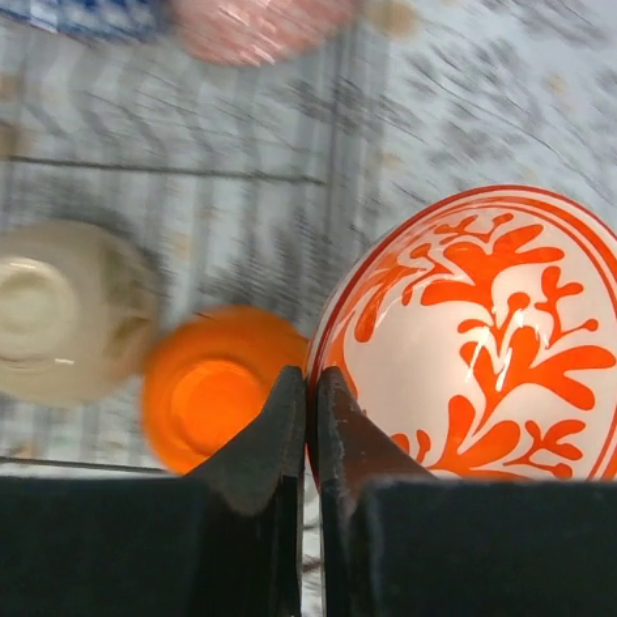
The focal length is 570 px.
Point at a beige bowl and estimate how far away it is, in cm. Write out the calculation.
Location: (59, 284)
Edges: (57, 221), (57, 405)
Span in pixels = 405 - 221 = 184 px
Actual span ≈ 10.1 cm
Depth = focal length × actual span / span in pixels = 570 × 10.1 / 184 = 31.3 cm
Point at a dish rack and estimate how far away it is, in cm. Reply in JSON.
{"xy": [24, 126], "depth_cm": 38.6}
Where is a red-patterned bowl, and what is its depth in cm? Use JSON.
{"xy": [485, 335], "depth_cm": 16.6}
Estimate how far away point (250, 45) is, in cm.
29.9
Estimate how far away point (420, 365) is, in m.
0.163
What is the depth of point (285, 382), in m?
0.129
